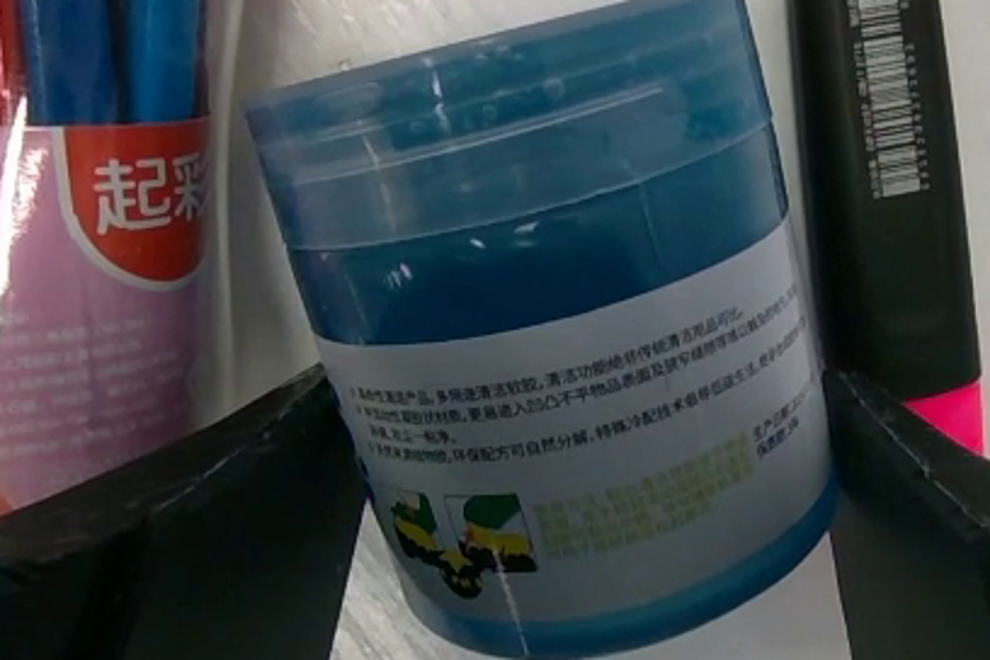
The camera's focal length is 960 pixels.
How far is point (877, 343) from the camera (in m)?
0.160
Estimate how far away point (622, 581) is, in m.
0.106
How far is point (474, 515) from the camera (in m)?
0.105
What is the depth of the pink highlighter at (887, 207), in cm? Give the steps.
Real size ≈ 2.6 cm
Edges: (808, 216), (962, 199)
Size in pixels = sqrt((962 - 808)^2 + (216 - 199)^2) = 155 px
Depth = focal length * real size / size in pixels = 960 * 2.6 / 155 = 16.1 cm
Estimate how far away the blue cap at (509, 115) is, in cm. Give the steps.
Real size ≈ 1.8 cm
Edges: (490, 38), (534, 212)
Size in pixels = sqrt((534 - 490)^2 + (212 - 38)^2) = 179 px
Depth = focal length * real size / size in pixels = 960 * 1.8 / 179 = 9.7 cm
